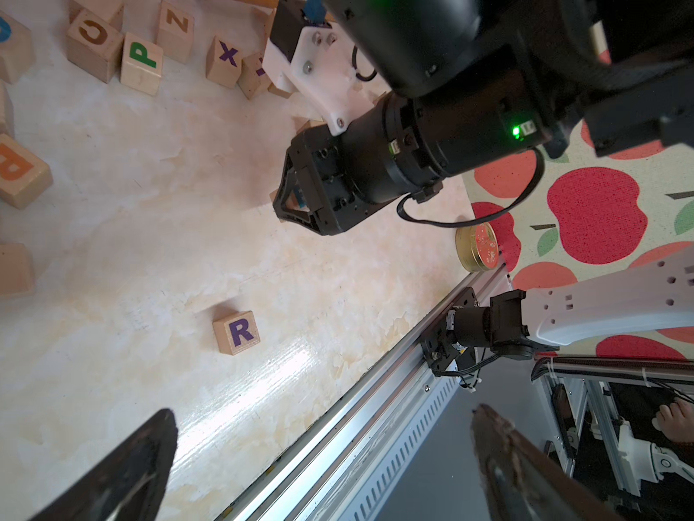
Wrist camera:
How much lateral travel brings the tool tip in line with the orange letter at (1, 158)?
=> Left 0.203 m.
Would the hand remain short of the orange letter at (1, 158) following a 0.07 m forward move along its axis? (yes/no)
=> Yes.
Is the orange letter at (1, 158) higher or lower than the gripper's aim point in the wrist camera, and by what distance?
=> Up 0.056 m.
